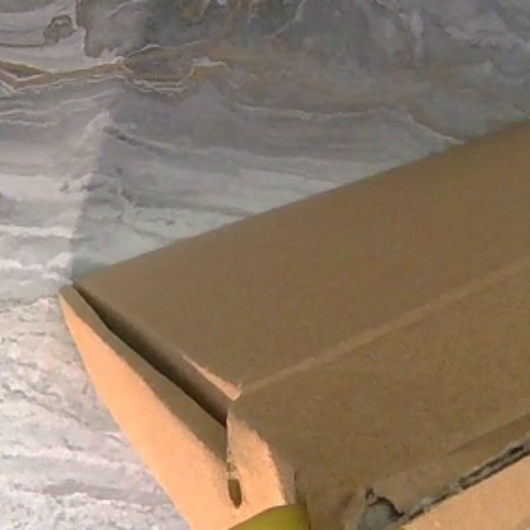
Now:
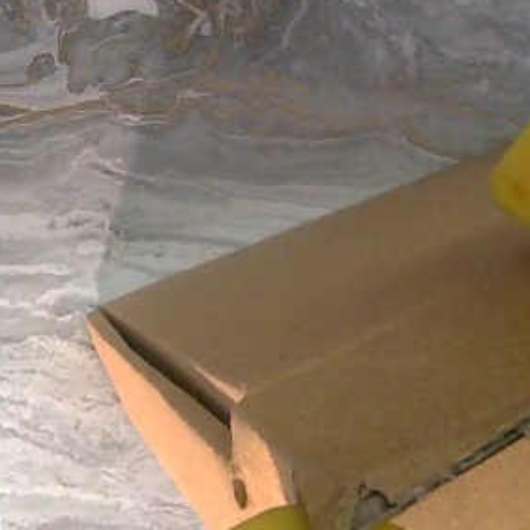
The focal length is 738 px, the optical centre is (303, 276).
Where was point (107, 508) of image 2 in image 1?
[113, 472]
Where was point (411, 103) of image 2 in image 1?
[417, 82]
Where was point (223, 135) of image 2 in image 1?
[236, 105]
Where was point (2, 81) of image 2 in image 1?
[20, 41]
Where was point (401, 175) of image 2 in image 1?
[406, 152]
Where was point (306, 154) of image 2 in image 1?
[315, 128]
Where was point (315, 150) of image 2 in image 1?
[324, 124]
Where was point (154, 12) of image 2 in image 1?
out of view
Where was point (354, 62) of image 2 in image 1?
[365, 39]
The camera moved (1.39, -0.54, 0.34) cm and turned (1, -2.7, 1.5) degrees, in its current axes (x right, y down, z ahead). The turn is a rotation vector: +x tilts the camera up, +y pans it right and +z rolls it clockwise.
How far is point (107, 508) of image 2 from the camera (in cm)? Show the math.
In image 1: (113, 472)
Lens distortion: small
Without the rotation = (113, 472) rotated by (-1, 2.7, -1.5) degrees = (154, 488)
Shift in x = 154 - 107 = 47 px
Pixels from centre = 154 - 303 = -149 px
Depth = (focal length * move right - pixels from centre * move ahead) / shift = (738 * 1.39 - (-149) * 0.34) / 47 = (1025.82 - (-50.66)) / 47 = 1076.48 / 47 = 22.9 cm
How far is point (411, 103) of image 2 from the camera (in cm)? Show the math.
In image 1: (417, 82)
Lens distortion: small
Without the rotation = (417, 82) rotated by (-1, 2.7, -1.5) degrees = (447, 91)
Shift in x = 447 - 411 = 36 px
Pixels from centre = 447 - 303 = 144 px
Depth = (focal length * move right - pixels from centre * move ahead) / shift = (738 * 1.39 - 144 * 0.34) / 36 = (1025.82 - 48.96) / 36 = 976.86 / 36 = 27.1 cm
